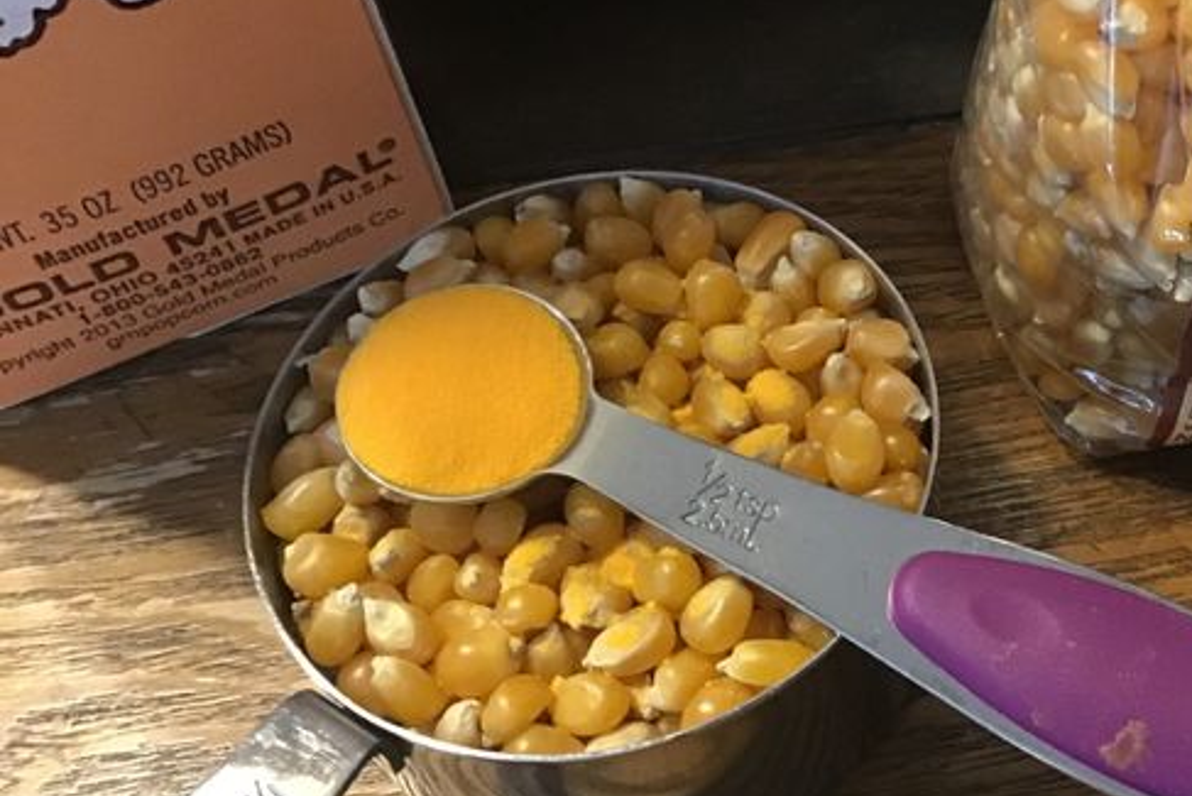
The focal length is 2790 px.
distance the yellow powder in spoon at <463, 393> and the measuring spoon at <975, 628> Between the yellow powder in spoon at <463, 393> and the measuring spoon at <975, 628>, the distance is 2.7 inches.
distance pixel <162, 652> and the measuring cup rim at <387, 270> Between pixel <162, 652> and the measuring cup rim at <387, 270>, the distance is 2.0 inches.
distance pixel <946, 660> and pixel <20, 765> Between pixel <946, 660> and pixel <20, 765>, the distance is 4.3 inches.
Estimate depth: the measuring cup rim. The depth of the measuring cup rim is 13.2 inches.
